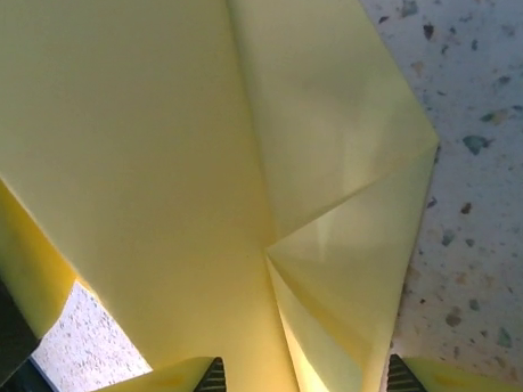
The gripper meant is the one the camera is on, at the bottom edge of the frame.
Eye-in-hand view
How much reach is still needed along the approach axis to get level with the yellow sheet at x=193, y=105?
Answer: 30 mm
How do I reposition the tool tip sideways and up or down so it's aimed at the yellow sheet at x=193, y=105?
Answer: 25 mm left / 50 mm up
